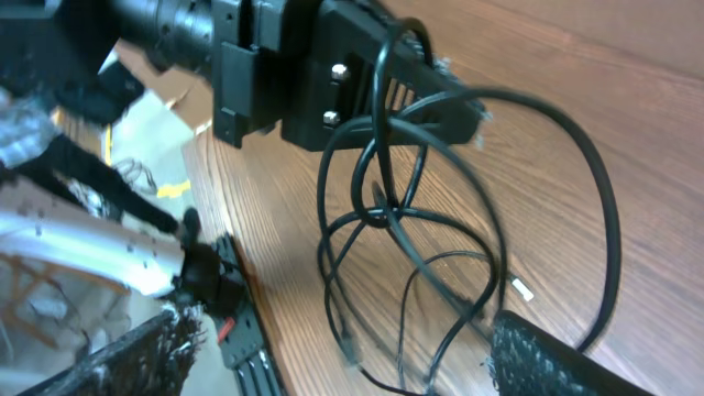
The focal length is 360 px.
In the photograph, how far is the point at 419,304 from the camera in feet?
1.61

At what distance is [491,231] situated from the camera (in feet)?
1.68

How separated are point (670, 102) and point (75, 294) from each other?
2.75 metres

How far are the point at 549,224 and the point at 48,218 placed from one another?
59.3cm

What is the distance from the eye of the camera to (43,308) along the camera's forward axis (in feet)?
6.49

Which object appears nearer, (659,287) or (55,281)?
(659,287)

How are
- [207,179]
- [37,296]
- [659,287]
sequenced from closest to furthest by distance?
[659,287]
[207,179]
[37,296]

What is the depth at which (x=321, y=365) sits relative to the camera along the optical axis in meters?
0.50

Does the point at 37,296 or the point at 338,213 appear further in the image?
the point at 37,296

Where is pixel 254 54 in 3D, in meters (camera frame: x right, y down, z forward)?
(-0.037, -0.056, 0.140)

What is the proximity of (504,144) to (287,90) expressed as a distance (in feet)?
1.65

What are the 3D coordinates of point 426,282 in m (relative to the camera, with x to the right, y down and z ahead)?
(0.110, 0.122, 0.505)

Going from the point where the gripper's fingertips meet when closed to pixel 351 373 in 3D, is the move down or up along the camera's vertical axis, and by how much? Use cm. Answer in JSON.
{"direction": "down", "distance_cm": 20.2}

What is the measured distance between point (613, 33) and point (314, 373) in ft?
2.37

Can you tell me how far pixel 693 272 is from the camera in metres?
0.40

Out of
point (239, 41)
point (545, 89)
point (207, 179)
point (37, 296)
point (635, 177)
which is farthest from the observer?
point (37, 296)

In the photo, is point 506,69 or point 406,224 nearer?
point 406,224

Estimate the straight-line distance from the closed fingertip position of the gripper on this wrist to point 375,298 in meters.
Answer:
0.44

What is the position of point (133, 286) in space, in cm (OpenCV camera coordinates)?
(-26.3, 11.0, 43.2)

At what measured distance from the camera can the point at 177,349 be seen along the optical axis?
0.265 feet

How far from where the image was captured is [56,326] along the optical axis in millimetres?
2032

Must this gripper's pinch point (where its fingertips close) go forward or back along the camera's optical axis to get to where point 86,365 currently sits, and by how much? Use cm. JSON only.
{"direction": "back", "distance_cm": 3.2}

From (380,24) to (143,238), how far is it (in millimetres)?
413

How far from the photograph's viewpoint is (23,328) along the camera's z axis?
6.498ft

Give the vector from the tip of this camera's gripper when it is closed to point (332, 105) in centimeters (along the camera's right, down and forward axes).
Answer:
(-0.7, -7.6, 6.8)

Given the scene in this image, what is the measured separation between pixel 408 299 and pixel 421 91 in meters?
0.40

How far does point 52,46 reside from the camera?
175 mm
